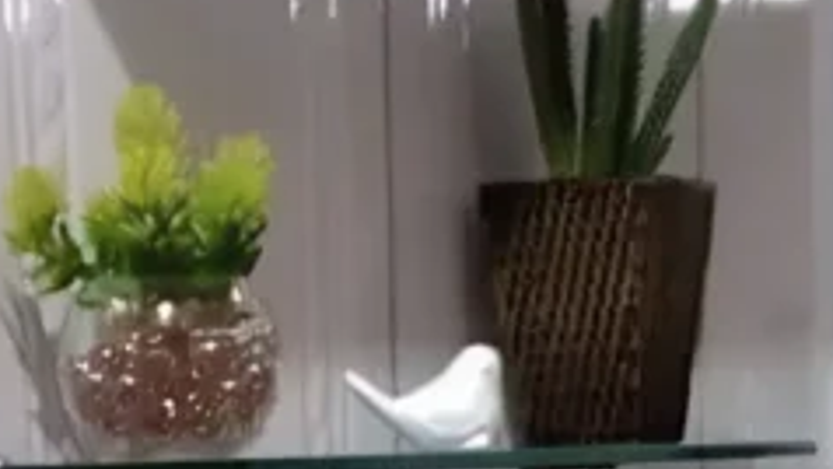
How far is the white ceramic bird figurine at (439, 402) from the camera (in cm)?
118.5
